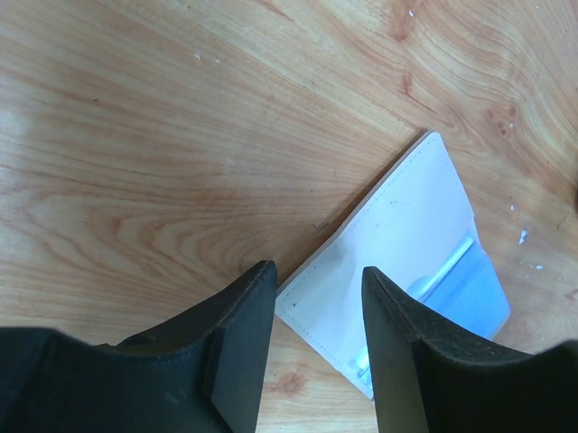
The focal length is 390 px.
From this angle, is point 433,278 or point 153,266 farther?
point 433,278

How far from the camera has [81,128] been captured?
111 mm

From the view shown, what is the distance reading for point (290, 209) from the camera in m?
0.15

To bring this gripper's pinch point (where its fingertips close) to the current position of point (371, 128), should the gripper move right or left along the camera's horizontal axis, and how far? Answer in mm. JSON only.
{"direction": "right", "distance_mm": 26}

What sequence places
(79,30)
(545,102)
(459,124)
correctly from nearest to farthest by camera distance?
(79,30), (459,124), (545,102)

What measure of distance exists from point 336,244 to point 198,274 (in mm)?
57

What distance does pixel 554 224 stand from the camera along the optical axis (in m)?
0.25

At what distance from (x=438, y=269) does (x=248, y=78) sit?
13.2 centimetres

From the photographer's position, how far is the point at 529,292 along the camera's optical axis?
265 millimetres

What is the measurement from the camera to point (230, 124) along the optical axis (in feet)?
0.43

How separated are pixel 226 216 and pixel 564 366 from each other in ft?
0.38

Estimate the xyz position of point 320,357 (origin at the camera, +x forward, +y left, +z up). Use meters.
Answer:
(0.183, -0.015, -0.067)

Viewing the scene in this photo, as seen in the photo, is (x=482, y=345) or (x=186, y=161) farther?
(x=186, y=161)

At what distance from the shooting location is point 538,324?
11.35 inches

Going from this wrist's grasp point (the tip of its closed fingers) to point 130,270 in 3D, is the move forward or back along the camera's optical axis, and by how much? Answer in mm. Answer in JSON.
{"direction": "back", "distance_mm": 20}

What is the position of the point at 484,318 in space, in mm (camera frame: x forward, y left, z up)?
(227, -118, -62)

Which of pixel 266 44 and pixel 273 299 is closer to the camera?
pixel 266 44

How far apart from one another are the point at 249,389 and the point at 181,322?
0.05 metres

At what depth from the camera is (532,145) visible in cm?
21.5

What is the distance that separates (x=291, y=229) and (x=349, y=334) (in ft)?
0.20

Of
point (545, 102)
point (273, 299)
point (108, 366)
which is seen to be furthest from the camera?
point (545, 102)

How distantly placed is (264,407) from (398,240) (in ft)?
0.32

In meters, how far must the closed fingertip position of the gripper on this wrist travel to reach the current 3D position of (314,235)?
0.02

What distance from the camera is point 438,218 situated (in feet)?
0.60

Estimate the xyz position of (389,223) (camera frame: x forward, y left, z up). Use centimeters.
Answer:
(17.2, -4.5, -0.3)

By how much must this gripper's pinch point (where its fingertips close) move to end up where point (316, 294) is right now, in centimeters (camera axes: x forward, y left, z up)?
(1.5, -0.3, -1.3)

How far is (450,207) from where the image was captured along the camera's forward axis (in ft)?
0.61
